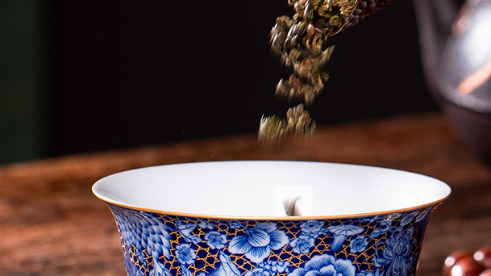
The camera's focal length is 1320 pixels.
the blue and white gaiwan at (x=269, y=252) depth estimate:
34.0 centimeters
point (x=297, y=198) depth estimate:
39.6 centimeters
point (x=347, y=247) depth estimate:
34.3 centimeters
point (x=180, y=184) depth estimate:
38.7 centimeters
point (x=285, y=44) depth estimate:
40.1 centimeters
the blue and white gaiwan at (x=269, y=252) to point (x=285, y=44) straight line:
8.0 centimeters
